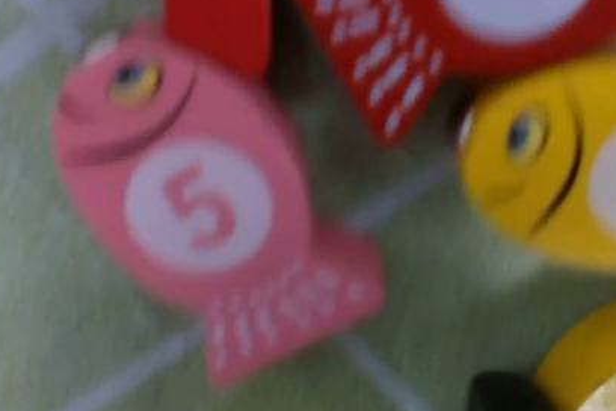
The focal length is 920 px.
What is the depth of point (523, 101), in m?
0.089
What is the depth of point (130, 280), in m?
0.111
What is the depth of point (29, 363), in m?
0.117
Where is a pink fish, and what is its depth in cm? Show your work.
Location: (180, 157)
Edges: (99, 44), (307, 344)
Span in the image = sqrt((307 - 99)^2 + (344 - 44)^2) = 365 px
Physical span ≈ 3.9 cm
Distance = focal length * physical span / span in the image = 920 * 3.9 / 365 = 9.8 cm
